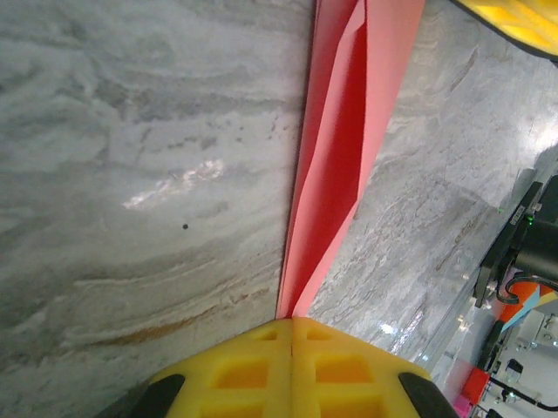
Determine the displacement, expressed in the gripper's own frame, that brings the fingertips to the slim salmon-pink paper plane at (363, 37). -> right 0.015 metres; up 0.074 metres; forward 0.010 metres
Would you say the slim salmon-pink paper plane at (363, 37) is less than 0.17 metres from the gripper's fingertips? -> yes
